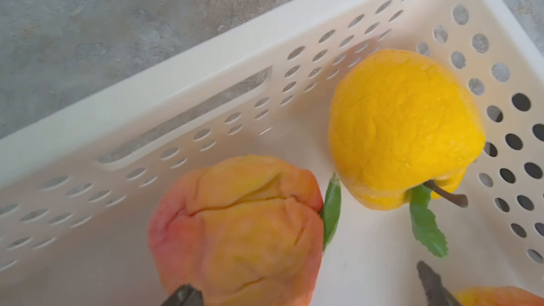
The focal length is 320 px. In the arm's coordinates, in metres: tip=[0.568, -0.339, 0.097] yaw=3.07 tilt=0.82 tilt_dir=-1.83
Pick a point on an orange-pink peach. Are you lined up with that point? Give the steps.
Orange-pink peach: pixel (239, 236)
Where the gripper would land if lowered straight down: (310, 287)
Offset right in the picture ≈ -0.024 m
Offset up in the picture ≈ 0.014 m
Picture right, in the arm's axes = (cos(yaw), sin(yaw)) = (cos(3.07), sin(3.07)) = (-0.997, 0.072)
Picture up, in the arm's axes = (-sin(yaw), cos(yaw)) = (-0.072, -0.997)
Move = offset right · picture right + offset up · picture up = -0.024 · (-0.997, 0.072) + 0.014 · (-0.072, -0.997) = (0.023, -0.016) m
Goal = tip + move = (0.568, -0.339) + (0.023, -0.016) = (0.591, -0.355) m
Distance to move = √(0.023² + (-0.016)²) = 0.028 m
Lined up (within 0.02 m)? 0.028 ≥ 0.02, so no
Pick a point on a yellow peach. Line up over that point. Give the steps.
Yellow peach: pixel (405, 126)
Where the gripper would land if lowered straight down: (310, 287)
Offset right in the picture ≈ 0.033 m
Offset up in the picture ≈ 0.049 m
Picture right, in the arm's axes = (cos(yaw), sin(yaw)) = (cos(3.07), sin(3.07)) = (-0.997, 0.072)
Picture up, in the arm's axes = (-sin(yaw), cos(yaw)) = (-0.072, -0.997)
Move = offset right · picture right + offset up · picture up = 0.033 · (-0.997, 0.072) + 0.049 · (-0.072, -0.997) = (-0.036, -0.046) m
Goal = tip + move = (0.568, -0.339) + (-0.036, -0.046) = (0.532, -0.385) m
Distance to move = √((-0.036)² + (-0.046)²) = 0.058 m
Lined up before the move (within 0.02 m)? 0.058 ≥ 0.02, so no
